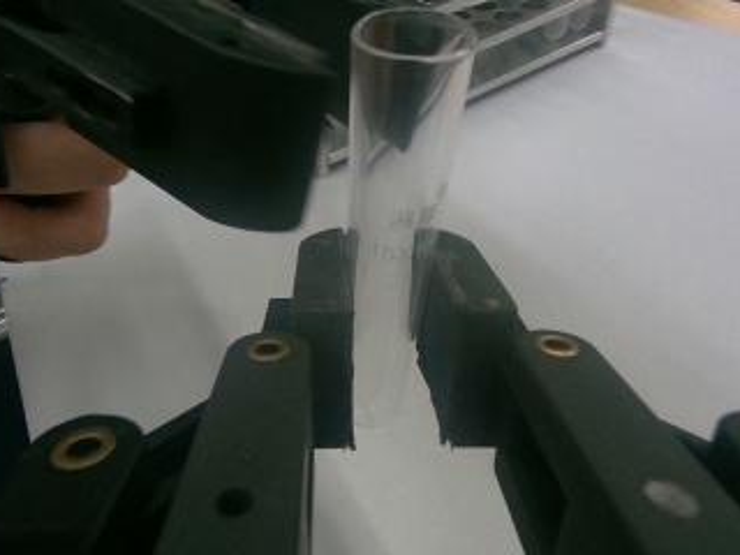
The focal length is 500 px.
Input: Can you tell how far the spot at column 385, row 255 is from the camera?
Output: 8.1 centimeters
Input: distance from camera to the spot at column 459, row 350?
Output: 7.8 centimeters
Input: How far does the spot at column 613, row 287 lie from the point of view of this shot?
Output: 22.6 centimeters
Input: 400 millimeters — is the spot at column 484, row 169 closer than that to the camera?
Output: Yep
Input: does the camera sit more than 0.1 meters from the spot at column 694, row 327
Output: Yep
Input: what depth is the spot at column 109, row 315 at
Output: 24.1 centimeters
